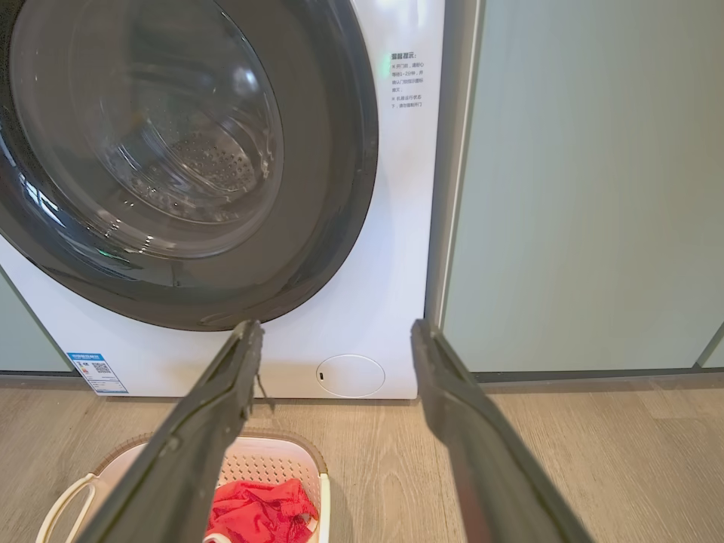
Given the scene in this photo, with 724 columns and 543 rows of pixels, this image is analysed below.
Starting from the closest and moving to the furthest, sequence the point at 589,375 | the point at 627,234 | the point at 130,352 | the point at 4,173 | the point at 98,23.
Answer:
the point at 98,23, the point at 4,173, the point at 627,234, the point at 130,352, the point at 589,375

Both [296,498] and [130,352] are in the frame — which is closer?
[296,498]

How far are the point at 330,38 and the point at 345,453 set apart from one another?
0.566 m

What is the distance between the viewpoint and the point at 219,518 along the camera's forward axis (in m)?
0.448

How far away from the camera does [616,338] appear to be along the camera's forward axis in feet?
1.924

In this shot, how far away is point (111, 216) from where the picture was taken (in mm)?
453

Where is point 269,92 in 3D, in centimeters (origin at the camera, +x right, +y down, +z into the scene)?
(-9.1, -17.5, 35.5)

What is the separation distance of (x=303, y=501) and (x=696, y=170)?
24.53 inches

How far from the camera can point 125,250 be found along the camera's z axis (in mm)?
463

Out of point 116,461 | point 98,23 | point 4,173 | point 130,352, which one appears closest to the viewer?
point 98,23

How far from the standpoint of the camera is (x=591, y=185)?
17.56 inches

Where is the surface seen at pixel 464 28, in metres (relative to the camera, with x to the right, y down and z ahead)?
(0.096, -0.229, 0.352)

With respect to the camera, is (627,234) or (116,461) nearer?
(116,461)

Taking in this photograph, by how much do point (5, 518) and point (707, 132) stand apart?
107.5cm

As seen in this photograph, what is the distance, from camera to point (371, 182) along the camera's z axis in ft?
1.227

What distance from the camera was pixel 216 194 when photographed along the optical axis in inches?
17.57

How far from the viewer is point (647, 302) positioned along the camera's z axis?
548mm

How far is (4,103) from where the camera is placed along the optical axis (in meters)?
0.355

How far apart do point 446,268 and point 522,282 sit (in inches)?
4.22

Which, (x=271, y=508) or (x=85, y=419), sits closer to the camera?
(x=271, y=508)

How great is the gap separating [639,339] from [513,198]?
339 mm

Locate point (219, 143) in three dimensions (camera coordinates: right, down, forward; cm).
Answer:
(-16.3, -14.6, 41.1)

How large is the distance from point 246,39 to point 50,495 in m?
0.722
